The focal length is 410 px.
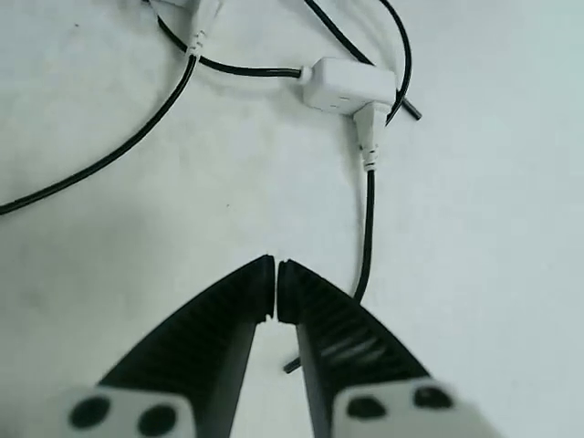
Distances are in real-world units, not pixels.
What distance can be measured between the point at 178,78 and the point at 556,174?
278 mm

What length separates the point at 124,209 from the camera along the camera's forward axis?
0.20 metres

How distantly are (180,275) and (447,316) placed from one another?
15.5 centimetres

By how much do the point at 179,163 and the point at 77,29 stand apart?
92 mm

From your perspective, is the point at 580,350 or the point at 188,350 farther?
the point at 580,350

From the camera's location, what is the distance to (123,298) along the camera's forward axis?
191mm

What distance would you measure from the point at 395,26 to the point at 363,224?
15.9cm

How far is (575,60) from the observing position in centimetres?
36.4

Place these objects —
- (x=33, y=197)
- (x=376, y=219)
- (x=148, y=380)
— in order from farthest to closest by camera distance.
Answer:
(x=376, y=219) → (x=33, y=197) → (x=148, y=380)

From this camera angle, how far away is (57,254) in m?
0.19

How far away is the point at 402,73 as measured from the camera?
0.966 feet

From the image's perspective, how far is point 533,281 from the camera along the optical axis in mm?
273

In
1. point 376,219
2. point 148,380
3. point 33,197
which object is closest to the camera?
point 148,380

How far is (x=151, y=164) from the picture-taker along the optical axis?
0.21m

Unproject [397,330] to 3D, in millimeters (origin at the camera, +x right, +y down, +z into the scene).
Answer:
(61, 65, 231)

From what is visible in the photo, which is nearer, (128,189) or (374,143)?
(128,189)

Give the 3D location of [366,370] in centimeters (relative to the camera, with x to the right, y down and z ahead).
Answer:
(1.6, 3.3, 8.6)

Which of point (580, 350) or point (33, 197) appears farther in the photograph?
point (580, 350)

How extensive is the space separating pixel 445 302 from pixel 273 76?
0.562ft

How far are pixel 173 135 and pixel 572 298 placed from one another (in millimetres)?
278

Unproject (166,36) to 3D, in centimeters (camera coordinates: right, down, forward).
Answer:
(-7.0, -10.3, 24.2)

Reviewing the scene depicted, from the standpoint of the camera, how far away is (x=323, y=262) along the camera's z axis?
0.23m

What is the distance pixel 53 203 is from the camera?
195mm
